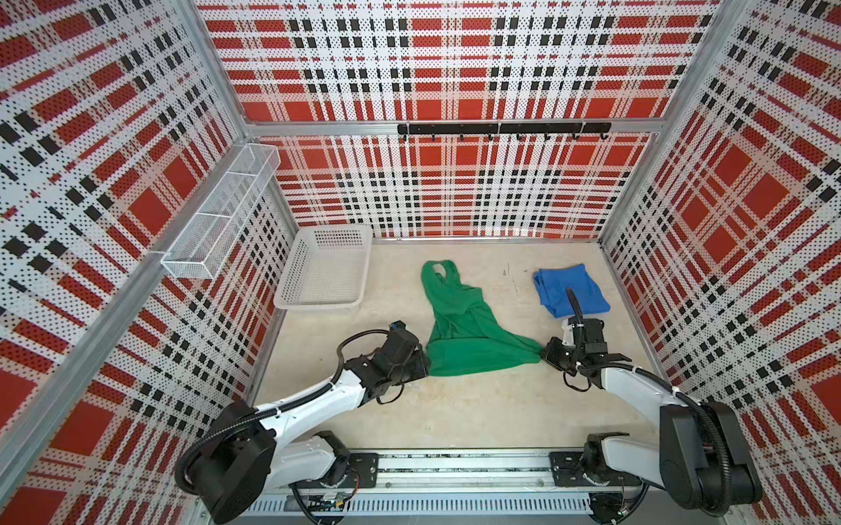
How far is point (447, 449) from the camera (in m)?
0.79
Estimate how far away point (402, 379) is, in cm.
71.5
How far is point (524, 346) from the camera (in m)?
0.93
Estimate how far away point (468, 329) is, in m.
0.98
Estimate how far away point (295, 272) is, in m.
1.06
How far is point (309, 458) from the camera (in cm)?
57.2
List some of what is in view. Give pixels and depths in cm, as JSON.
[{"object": "white plastic laundry basket", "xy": [326, 267], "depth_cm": 115.2}]
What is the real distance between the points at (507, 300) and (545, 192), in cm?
41.1
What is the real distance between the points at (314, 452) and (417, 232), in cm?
85.4
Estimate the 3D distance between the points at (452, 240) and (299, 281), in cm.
58.6
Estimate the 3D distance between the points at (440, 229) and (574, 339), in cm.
69.3
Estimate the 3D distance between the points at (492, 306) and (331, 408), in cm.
62.1
